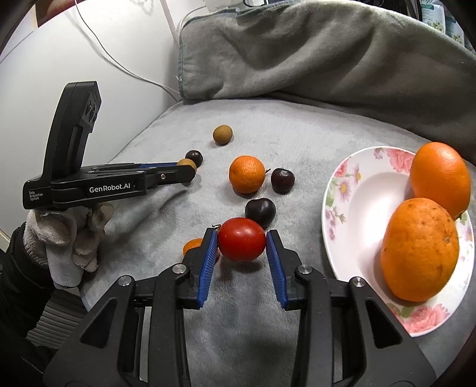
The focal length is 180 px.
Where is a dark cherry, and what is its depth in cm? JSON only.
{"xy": [259, 212], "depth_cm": 14.8}
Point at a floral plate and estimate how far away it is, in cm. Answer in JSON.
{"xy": [357, 202], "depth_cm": 13.5}
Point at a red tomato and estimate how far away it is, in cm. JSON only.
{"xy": [242, 243], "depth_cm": 11.2}
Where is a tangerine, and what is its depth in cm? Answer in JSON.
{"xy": [247, 174], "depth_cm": 16.9}
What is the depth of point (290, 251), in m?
0.09
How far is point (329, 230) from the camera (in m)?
0.11
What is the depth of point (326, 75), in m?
0.23
